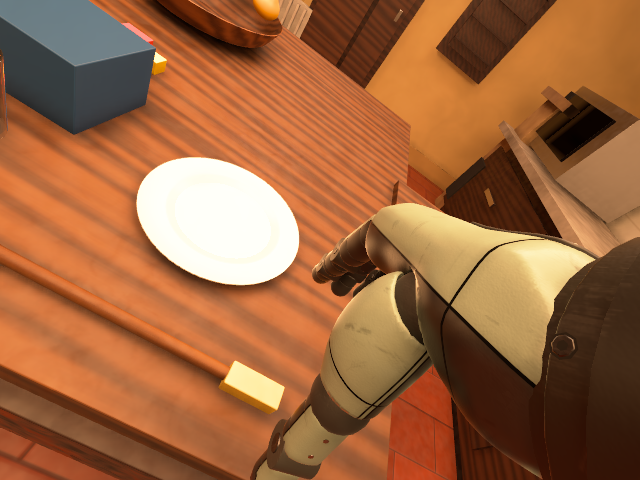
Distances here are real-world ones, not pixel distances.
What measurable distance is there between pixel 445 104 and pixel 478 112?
0.333 m

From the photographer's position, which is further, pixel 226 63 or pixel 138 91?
pixel 226 63

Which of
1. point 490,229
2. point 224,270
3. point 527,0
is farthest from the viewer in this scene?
point 527,0

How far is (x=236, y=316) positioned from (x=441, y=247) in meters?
0.387

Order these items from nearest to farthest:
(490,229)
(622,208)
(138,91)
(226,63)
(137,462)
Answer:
(490,229)
(137,462)
(138,91)
(226,63)
(622,208)

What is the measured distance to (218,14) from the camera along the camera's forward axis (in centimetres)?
100.4

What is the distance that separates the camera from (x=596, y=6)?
2.465 metres

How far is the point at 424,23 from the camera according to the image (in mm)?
2791

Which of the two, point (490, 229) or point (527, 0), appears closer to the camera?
point (490, 229)

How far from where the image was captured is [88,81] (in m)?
0.424

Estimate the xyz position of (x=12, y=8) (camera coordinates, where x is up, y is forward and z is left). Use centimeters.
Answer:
(29.2, 39.3, 38.7)

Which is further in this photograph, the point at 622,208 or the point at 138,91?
the point at 622,208

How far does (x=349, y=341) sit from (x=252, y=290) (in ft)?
1.278

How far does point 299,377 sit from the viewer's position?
42.1cm

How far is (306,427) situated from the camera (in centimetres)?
10.7

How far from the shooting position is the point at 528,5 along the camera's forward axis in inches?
97.04

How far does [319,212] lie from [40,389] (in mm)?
497

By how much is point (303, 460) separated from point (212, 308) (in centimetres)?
33.2

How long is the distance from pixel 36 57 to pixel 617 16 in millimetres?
3746

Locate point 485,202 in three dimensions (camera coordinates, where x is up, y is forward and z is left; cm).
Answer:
(29.7, 247.1, -131.0)

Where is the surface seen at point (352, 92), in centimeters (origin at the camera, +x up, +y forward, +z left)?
(60.3, 127.6, -13.3)

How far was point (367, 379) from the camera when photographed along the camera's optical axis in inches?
3.55

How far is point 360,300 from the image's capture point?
0.310 feet
